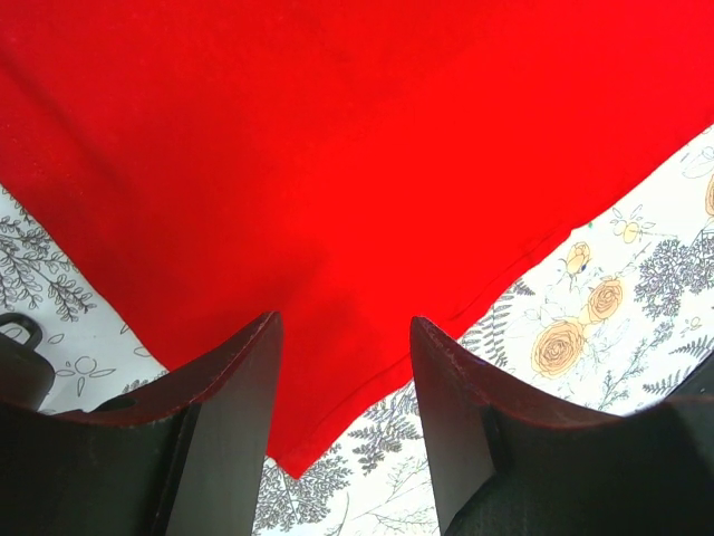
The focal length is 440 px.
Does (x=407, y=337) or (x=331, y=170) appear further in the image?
(x=407, y=337)

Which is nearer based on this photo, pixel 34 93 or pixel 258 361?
pixel 258 361

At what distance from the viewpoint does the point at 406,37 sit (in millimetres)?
182

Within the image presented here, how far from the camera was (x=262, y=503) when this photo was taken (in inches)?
9.17

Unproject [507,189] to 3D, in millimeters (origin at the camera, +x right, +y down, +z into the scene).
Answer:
(79, -41, 217)

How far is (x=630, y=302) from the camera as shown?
27.2 cm

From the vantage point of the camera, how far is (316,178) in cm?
18.8

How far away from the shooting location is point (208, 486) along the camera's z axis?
2.96 inches

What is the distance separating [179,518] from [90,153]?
142 millimetres

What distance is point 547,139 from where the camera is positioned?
216 millimetres

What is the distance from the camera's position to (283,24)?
0.167m

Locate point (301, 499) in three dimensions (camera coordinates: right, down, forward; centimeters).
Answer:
(-2.6, 12.6, 24.0)

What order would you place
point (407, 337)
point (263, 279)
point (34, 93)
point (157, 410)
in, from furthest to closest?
point (407, 337) > point (263, 279) > point (34, 93) > point (157, 410)

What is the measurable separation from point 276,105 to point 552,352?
0.212 meters

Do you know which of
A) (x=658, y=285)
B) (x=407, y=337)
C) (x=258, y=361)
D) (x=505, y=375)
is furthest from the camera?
(x=658, y=285)

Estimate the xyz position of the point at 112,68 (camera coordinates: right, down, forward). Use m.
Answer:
(-0.085, -0.073, 0.155)

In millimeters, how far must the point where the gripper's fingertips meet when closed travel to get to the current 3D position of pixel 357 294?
62

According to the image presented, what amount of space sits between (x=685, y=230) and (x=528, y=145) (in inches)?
5.41

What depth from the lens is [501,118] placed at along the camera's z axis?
0.205m

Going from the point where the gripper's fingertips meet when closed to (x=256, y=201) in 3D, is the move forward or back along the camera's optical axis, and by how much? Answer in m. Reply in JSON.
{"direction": "forward", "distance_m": 0.034}

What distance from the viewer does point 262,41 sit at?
0.546 feet

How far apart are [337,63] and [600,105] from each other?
139 millimetres

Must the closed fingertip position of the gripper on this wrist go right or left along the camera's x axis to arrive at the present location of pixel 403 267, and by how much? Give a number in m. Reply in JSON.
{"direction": "right", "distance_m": 0.028}

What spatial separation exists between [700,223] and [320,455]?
0.270 meters

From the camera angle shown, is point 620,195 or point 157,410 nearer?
point 157,410

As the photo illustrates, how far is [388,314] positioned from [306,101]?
10.6cm

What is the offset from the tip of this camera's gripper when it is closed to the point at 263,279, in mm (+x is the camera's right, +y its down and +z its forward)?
(-36, -15, 45)
